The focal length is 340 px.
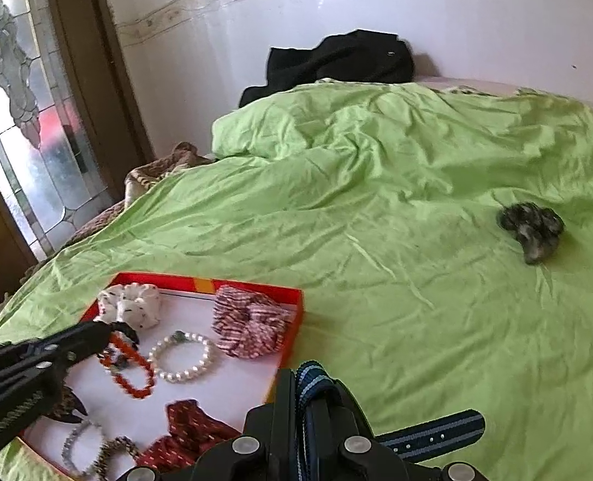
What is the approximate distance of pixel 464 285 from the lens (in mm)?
350

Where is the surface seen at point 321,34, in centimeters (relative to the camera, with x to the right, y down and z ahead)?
(6.6, -55.6, 77.5)

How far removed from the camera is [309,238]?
48.0cm

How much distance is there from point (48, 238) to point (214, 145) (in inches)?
25.64

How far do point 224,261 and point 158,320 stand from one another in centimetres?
12.6

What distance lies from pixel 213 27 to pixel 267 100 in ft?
1.616

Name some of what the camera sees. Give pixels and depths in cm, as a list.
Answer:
- blue striped watch strap (307, 438): 7.9 cm
- tray (282, 351): 28.5 cm

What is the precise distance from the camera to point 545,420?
199 millimetres

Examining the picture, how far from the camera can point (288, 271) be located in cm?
42.2

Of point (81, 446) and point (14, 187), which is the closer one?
point (81, 446)

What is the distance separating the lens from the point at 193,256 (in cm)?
46.7

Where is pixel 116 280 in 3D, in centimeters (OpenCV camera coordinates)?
(-24.5, 4.8, 40.8)

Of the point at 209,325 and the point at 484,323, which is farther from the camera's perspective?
the point at 209,325

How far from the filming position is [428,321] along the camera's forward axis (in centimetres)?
31.8

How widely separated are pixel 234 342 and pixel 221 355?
2.9 cm

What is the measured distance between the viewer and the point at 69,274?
475 mm

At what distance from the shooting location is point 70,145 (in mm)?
906

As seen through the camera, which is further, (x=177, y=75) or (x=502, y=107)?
(x=177, y=75)
